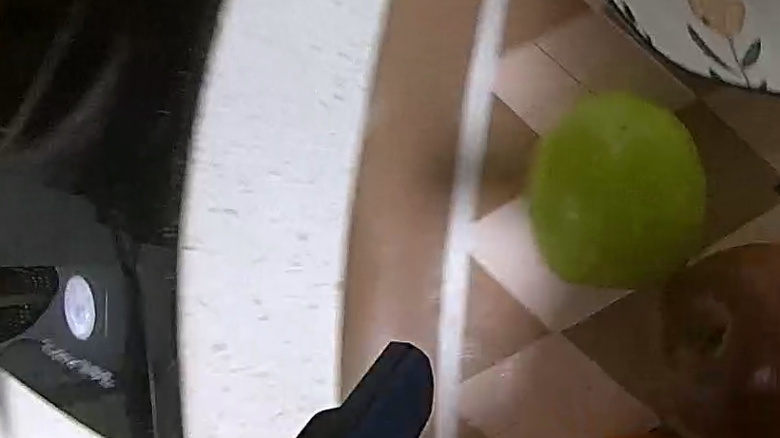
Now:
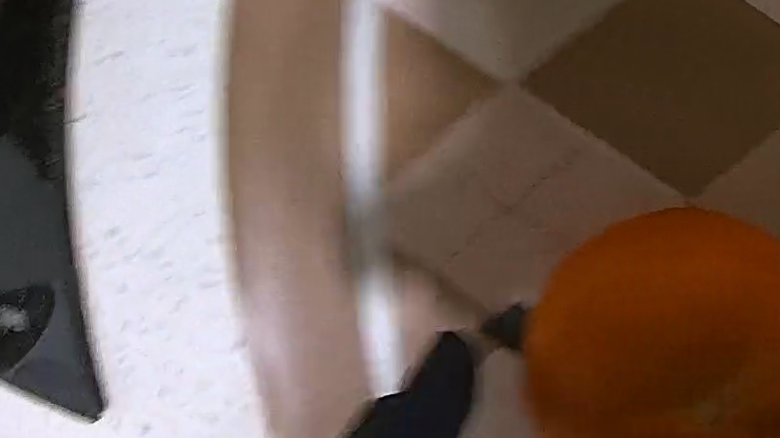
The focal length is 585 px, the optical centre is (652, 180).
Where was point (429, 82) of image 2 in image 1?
[501, 319]
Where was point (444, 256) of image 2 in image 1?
[498, 430]
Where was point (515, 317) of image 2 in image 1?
out of view
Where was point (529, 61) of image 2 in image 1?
[569, 319]
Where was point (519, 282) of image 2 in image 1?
out of view
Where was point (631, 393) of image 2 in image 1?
out of view
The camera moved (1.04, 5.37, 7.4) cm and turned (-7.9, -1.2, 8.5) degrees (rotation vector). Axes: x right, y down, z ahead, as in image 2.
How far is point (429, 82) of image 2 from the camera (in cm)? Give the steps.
Same point in image 1: (501, 319)
Lens distortion: too large to triangulate
Estimated depth: about 13.5 cm
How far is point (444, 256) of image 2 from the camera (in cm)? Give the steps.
Same point in image 1: (498, 430)
Lens distortion: too large to triangulate
Estimated depth: about 13.8 cm
